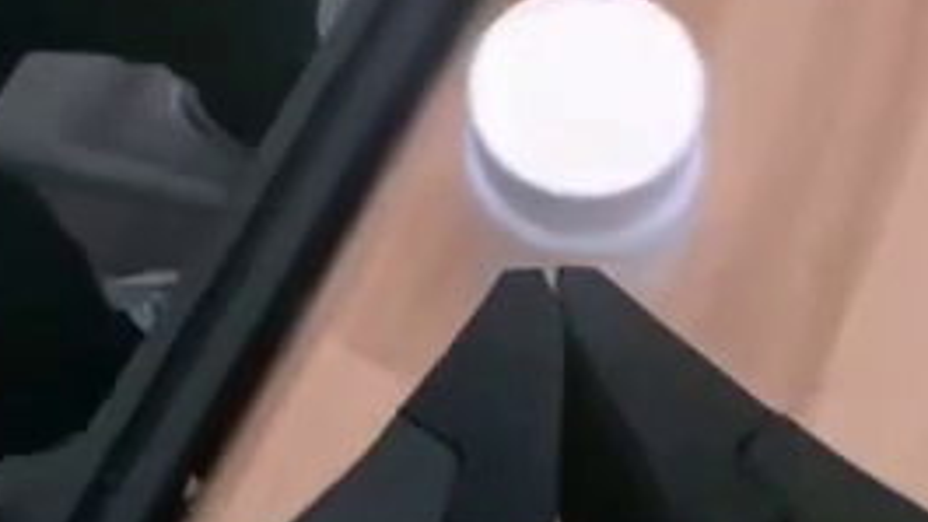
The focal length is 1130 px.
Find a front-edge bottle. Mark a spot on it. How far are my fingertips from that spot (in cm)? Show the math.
Where the fingertips would meet: pixel (562, 337), depth: about 10.9 cm
Front-edge bottle: pixel (583, 117), depth: about 16.2 cm
Ahead = object depth - fingertip depth = 16.2 - 10.9 = 5.3 cm
Right of the fingertips: about 0.8 cm
Down from the fingertips: about -2.2 cm
Straight-line distance = sqrt(ahead^2 + right^2 + down^2) = sqrt(5.3^2 + 0.8^2 + (-2.2)^2) = 5.8 cm
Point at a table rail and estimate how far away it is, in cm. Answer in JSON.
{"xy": [348, 134], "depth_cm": 23.8}
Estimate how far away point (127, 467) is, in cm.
21.8
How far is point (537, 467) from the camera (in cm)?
6.4
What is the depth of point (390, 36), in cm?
24.7
